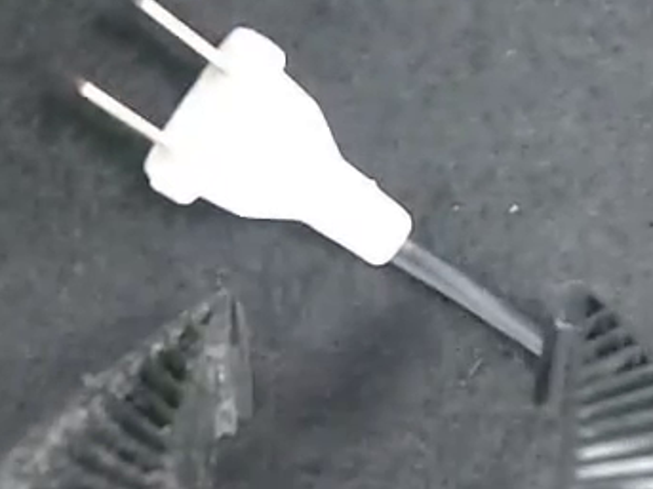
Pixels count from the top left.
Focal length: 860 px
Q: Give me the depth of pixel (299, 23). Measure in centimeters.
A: It's about 12.1 centimeters away.
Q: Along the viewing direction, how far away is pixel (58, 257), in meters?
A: 0.123 meters, roughly.
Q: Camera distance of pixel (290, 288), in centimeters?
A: Roughly 13.5 centimeters.
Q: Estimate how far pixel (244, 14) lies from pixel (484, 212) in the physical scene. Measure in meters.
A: About 0.051 meters.
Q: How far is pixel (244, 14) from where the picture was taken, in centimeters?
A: It's roughly 11.8 centimeters from the lens.
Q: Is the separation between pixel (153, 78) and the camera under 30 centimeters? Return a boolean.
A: True
